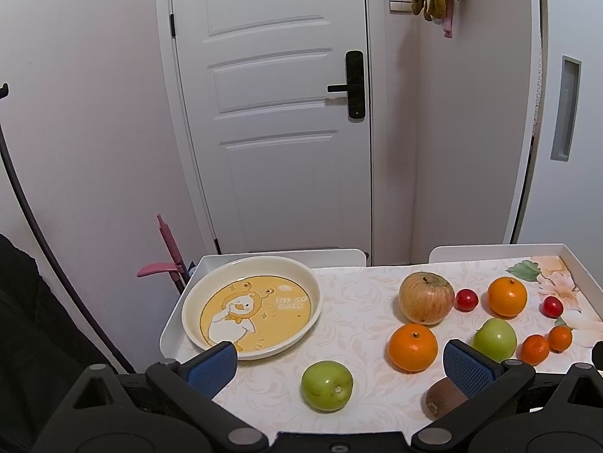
To drag a selection box from the center of the small green apple at (326, 386) to the center of the red-yellow apple at (425, 297) in top-origin pixel coordinates, would the y displacement be positive or negative?
Options: positive | negative
negative
Moving straight at a fixed speed, which of the red-yellow apple at (425, 297) or the pink handle would take the camera more seconds to touch?
Options: the red-yellow apple | the pink handle
the pink handle
If the pink handle drifted to the right in the image and the red-yellow apple at (425, 297) didn't move, would the two get closer horizontally?
Options: yes | no
yes
In a Ken Burns effect going from the red-yellow apple at (425, 297) to the small green apple at (326, 386), does the view drift left or right?
Options: right | left
left
If the camera faces along -z, as in OpenGL, which would have the larger z coordinate, the pink handle or the small green apple at (326, 386)?
Options: the small green apple | the pink handle
the small green apple
A horizontal line sweeps down the photo from the top edge. Which of the red-yellow apple at (425, 297) or the small green apple at (326, 386) does it touch first?
Options: the red-yellow apple | the small green apple
the red-yellow apple
